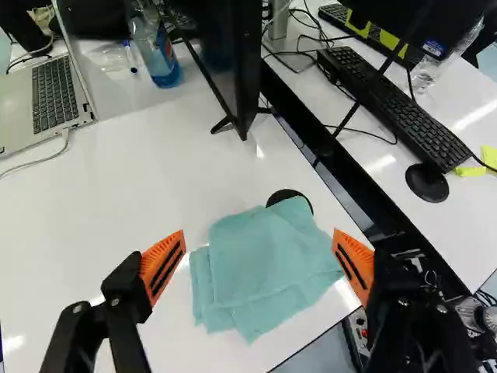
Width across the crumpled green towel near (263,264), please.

234 millimetres.

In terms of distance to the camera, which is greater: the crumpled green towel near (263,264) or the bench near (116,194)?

The bench.

